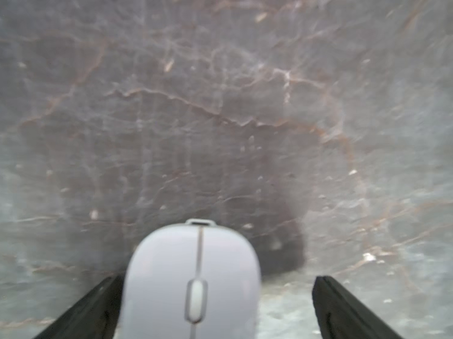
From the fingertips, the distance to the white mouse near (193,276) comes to 2 cm.
